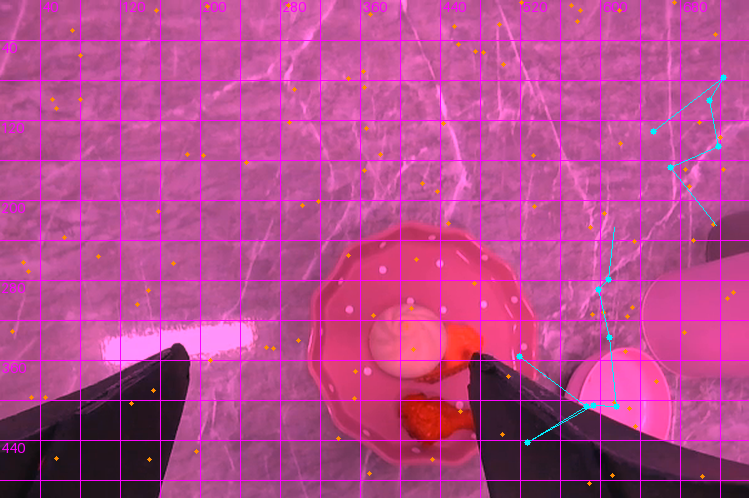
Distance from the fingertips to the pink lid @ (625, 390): 0.40 m.
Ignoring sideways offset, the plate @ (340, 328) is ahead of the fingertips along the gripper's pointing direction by 0.15 m.
